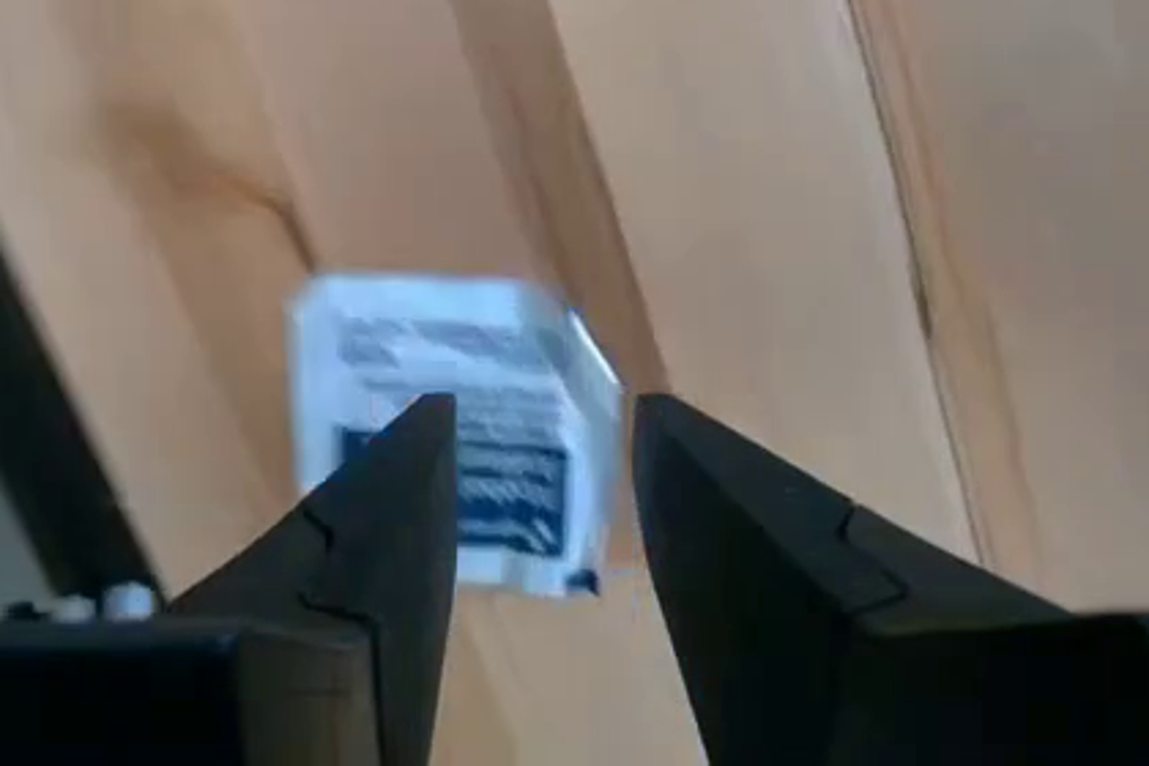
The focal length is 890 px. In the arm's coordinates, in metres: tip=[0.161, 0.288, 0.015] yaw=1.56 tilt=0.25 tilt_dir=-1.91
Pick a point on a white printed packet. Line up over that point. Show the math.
White printed packet: pixel (406, 337)
Where the gripper would land: (587, 338)
Gap right in the image ≈ -0.029 m
Gap up in the image ≈ -0.002 m
Image right, in the arm's axes = (cos(yaw), sin(yaw)) = (cos(1.56), sin(1.56)) = (0.011, 1.000)
Image up, in the arm's axes = (-sin(yaw), cos(yaw)) = (-1.000, 0.011)
Move = gap right · image right + gap up · image up = -0.029 · (0.011, 1.000) + (-0.002) · (-1.000, 0.011) = (0.002, -0.029) m
New position = tip + move = (0.161, 0.288) + (0.002, -0.029) = (0.163, 0.259) m
Length of the move = √(0.002² + (-0.029)²) = 0.029 m
Lined up already (within 0.02 m)? 0.029 ≥ 0.02, so no
